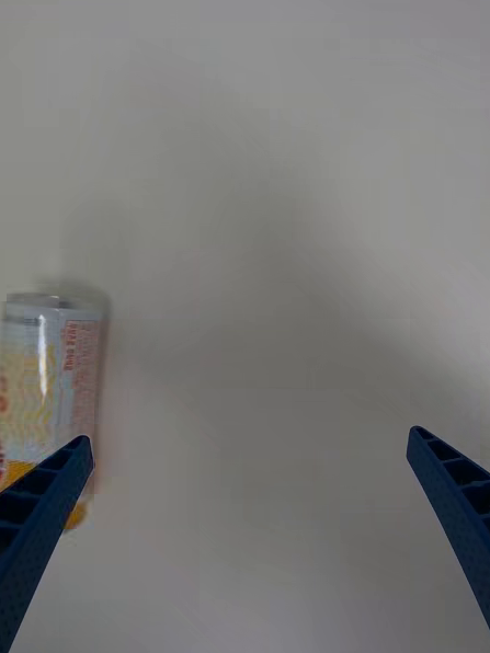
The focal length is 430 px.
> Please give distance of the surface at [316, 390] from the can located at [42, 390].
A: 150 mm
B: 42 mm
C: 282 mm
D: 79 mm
A
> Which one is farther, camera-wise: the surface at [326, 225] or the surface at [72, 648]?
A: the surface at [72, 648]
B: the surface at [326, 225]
A
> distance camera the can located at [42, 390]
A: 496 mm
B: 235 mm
B
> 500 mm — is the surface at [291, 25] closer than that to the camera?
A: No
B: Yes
B
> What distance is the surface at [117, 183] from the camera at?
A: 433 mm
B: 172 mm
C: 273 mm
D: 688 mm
C
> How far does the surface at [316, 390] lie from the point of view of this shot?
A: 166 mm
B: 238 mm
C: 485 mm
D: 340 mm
B
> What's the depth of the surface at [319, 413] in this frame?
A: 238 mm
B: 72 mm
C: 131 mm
A
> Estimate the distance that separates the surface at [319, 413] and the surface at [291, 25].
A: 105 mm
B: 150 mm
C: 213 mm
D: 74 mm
C
